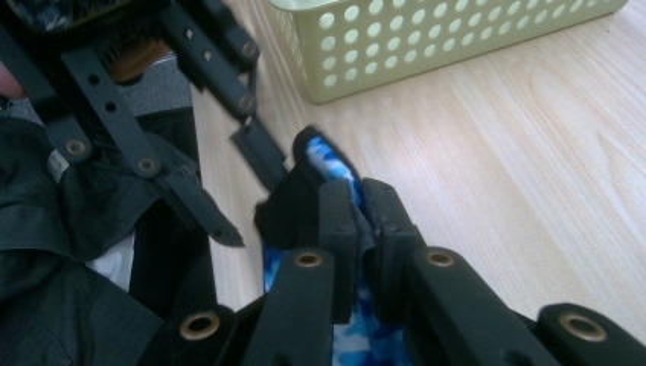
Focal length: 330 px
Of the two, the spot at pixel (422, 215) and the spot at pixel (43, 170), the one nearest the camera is the spot at pixel (422, 215).
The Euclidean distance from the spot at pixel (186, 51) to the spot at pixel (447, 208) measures sixteen centimetres.
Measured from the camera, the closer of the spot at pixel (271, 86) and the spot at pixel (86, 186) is the spot at pixel (271, 86).
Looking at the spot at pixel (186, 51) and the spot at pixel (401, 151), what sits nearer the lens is the spot at pixel (186, 51).
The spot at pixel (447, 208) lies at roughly twenty centimetres from the camera.
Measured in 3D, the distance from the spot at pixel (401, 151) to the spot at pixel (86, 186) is thirty centimetres.
